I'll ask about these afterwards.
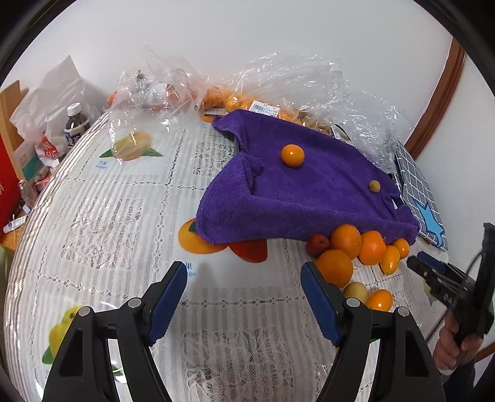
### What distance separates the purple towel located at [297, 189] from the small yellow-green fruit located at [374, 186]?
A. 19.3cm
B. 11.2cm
A.

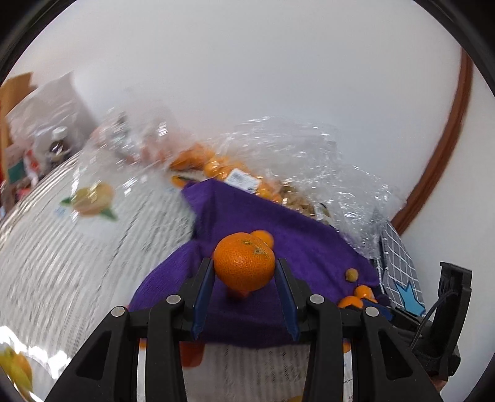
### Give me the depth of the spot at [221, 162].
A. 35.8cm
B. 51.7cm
A.

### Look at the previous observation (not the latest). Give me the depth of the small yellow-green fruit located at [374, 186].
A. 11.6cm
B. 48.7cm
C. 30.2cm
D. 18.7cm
C.

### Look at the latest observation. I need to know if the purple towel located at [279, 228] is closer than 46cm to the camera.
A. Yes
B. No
A.

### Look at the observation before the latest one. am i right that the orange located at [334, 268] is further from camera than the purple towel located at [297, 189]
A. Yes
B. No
B.

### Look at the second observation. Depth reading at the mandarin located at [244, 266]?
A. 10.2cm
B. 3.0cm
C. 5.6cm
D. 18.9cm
A.

